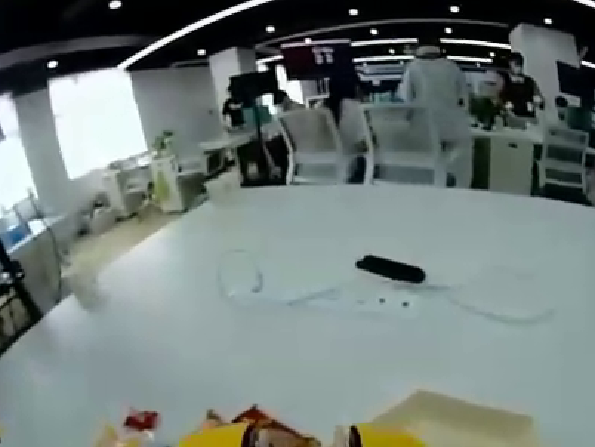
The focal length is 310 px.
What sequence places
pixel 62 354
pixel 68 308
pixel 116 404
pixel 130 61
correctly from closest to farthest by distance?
pixel 116 404 < pixel 62 354 < pixel 68 308 < pixel 130 61

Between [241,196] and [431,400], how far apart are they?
0.929 metres

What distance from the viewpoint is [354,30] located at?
5.240m

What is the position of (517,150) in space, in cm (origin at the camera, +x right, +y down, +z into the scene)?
(174.0, -67.9, 203.9)

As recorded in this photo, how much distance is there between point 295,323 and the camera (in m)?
0.403

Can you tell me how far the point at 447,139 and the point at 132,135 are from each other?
498.0 cm

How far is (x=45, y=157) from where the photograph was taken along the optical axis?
3.495 meters

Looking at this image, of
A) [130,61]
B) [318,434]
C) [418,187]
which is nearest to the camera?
[318,434]

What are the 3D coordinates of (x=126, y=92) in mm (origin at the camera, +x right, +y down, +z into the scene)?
(-2950, -2443, 4613)

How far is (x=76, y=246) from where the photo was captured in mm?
3658

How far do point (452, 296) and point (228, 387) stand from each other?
324 millimetres

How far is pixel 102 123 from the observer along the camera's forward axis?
4304 millimetres

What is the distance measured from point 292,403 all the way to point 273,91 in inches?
159.29

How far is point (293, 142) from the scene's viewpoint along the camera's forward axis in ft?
7.081

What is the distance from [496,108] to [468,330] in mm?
2900

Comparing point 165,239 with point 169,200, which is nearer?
point 165,239

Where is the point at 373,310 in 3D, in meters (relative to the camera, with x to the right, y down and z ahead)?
(0.104, 0.115, 0.404)

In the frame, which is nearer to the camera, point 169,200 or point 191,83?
point 169,200

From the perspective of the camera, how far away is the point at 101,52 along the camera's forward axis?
3.871 meters

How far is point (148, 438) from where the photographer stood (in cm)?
24.0

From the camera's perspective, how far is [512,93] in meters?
2.819

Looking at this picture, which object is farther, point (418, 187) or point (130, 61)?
point (130, 61)

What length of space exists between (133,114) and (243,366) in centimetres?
568.7
